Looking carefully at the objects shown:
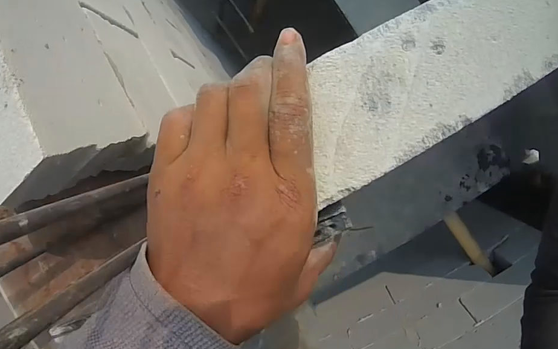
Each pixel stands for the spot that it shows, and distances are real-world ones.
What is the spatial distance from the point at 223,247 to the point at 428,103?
0.442 ft

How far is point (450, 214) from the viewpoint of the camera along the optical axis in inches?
53.54

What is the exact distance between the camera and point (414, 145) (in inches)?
7.78

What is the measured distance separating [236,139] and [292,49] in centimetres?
5.7

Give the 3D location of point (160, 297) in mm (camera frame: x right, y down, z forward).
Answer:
(-55, 58, 162)

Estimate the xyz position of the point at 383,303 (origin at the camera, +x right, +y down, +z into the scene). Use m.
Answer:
(0.473, 0.551, 1.523)

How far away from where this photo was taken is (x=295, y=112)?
0.18 m

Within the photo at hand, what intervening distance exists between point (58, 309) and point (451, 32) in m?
0.24

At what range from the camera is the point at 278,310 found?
7.32 inches

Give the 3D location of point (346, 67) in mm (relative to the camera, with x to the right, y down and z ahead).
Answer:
(37, -58, 195)

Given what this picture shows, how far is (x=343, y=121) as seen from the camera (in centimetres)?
19.8

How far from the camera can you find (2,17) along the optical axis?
0.691 ft

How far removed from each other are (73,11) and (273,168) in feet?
1.15

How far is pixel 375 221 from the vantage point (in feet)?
4.29

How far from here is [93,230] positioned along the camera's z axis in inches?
14.08

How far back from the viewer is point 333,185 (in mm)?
202
